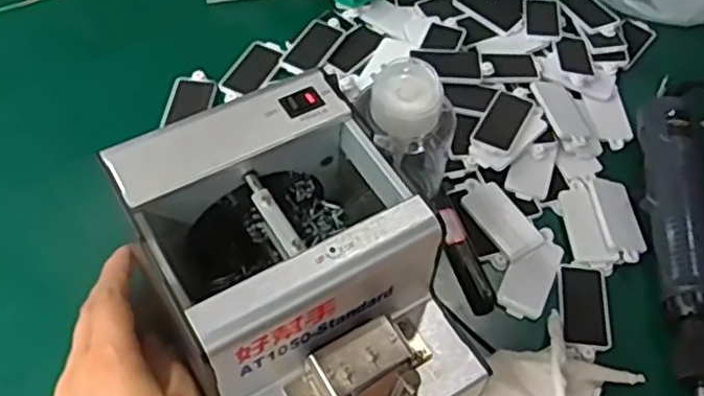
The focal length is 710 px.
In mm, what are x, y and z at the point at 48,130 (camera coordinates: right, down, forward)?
(-228, -52, 547)

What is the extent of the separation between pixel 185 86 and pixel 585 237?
0.328 m

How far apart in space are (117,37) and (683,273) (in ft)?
1.552

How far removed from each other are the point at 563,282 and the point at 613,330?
45 mm

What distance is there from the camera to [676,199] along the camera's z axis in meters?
0.488

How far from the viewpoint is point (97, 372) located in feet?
1.228

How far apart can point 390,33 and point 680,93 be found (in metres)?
0.241

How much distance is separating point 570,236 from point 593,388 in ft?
0.368

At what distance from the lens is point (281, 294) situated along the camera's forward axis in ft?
1.038

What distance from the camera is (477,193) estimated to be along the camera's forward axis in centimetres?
51.3

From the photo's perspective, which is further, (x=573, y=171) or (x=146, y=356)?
(x=573, y=171)

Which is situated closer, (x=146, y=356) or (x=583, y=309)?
(x=146, y=356)

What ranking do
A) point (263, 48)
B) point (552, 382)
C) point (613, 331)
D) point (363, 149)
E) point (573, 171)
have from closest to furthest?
point (363, 149)
point (552, 382)
point (613, 331)
point (573, 171)
point (263, 48)

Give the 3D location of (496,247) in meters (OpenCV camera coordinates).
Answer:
(0.102, 0.035, 0.494)

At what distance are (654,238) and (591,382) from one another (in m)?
0.122

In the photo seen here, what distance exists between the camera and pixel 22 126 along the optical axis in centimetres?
55.0

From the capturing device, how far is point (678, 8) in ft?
1.912

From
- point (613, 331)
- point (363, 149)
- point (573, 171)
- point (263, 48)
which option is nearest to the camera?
point (363, 149)

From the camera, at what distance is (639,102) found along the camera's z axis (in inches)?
22.01

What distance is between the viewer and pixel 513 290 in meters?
0.476

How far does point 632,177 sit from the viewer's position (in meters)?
0.518

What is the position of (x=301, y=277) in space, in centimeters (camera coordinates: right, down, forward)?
(-2.2, 3.6, 32.0)

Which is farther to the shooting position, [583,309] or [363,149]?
[583,309]
